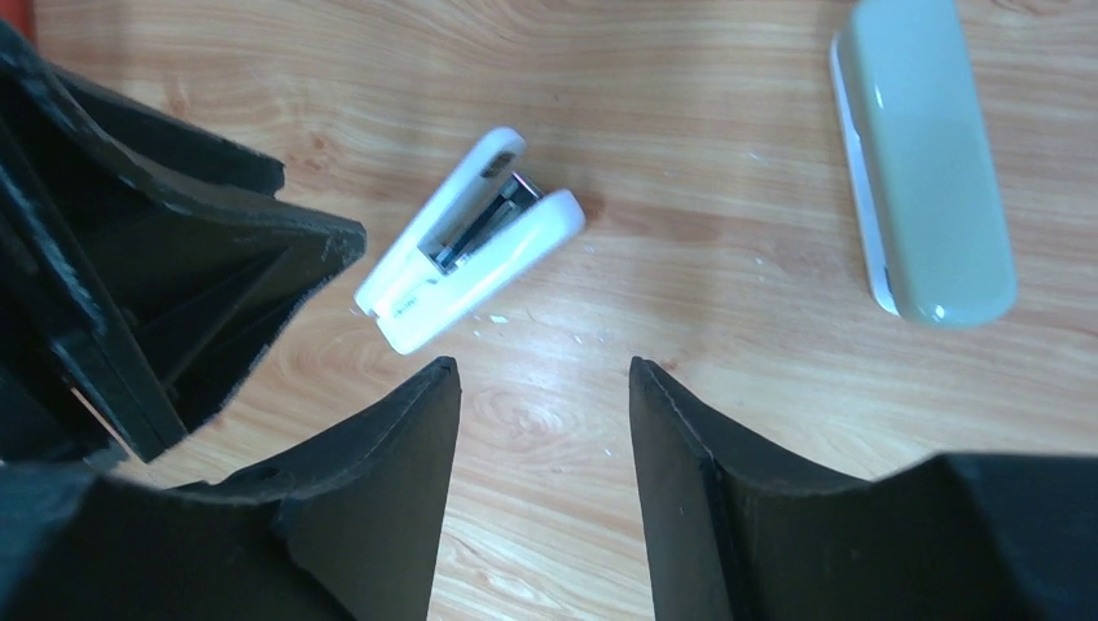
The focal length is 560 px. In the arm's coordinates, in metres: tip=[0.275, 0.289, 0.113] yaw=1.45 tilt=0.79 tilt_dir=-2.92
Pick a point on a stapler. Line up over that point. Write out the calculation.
Stapler: at (490, 225)
Where the gripper would land: (604, 316)
Error right in the picture ~ -0.043 m
Error up in the picture ~ 0.040 m
Picture right, in the arm's axes = (cos(yaw), sin(yaw)) = (cos(1.45), sin(1.45)) = (0.121, 0.993)
Picture up, in the arm's axes = (-sin(yaw), cos(yaw)) = (-0.993, 0.121)
Move = error right * picture right + error up * picture up = -0.043 * (0.121, 0.993) + 0.040 * (-0.993, 0.121) = (-0.045, -0.038) m
Target = tip + move = (0.275, 0.289) + (-0.045, -0.038) = (0.230, 0.251) m
Distance to move = sqrt((-0.045)**2 + (-0.038)**2) = 0.059 m
Lined up before the move (within 0.02 m)? 0.059 >= 0.02, so no
